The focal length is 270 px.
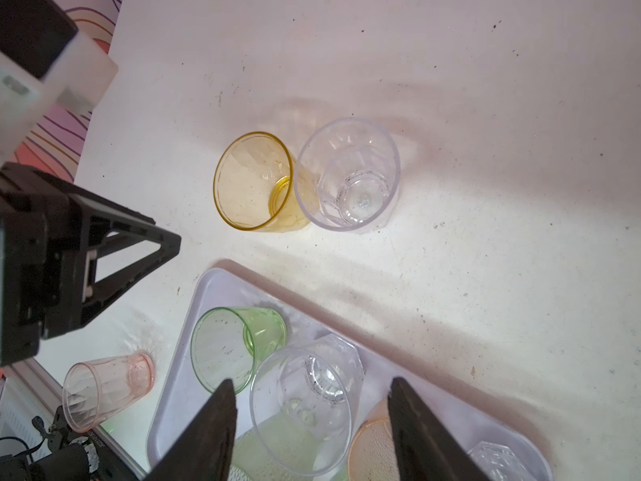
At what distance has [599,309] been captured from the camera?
221mm

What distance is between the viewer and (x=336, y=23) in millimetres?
333

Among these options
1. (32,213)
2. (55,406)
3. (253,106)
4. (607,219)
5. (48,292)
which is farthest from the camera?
(55,406)

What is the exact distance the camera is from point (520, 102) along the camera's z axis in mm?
256

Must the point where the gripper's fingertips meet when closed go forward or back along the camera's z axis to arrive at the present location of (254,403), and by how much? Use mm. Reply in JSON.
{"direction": "forward", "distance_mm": 133}

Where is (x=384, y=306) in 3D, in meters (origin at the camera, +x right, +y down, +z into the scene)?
(0.064, 0.063, 0.276)

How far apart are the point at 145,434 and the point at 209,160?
0.364 m

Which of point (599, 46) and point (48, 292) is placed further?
point (599, 46)

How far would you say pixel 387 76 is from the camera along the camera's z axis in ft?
0.992

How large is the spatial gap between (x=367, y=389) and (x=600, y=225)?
239 mm

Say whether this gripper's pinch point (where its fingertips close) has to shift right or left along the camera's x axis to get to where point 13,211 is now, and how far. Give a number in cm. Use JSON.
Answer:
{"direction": "left", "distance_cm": 12.6}

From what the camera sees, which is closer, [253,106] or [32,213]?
[32,213]

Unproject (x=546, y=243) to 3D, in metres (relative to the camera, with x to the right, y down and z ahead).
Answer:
(0.193, 0.002, 0.237)

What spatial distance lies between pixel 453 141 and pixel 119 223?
0.954ft

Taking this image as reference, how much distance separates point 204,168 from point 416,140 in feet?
0.922

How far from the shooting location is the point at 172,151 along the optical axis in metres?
0.404

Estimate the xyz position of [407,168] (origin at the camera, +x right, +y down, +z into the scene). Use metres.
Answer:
(0.089, -0.069, 0.283)

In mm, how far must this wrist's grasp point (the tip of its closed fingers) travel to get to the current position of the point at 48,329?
142

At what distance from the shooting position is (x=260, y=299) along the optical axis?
325 millimetres

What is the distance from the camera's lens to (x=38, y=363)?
46.5cm

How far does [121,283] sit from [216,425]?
14.9 centimetres

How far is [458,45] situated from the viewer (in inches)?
11.06

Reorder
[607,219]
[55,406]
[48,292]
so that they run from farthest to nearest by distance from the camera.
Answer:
[55,406] > [607,219] > [48,292]

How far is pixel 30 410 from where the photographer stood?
1.486 feet

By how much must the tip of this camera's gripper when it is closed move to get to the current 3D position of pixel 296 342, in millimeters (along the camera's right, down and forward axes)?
(-25, 57, 207)

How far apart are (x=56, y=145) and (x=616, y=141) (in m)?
0.800
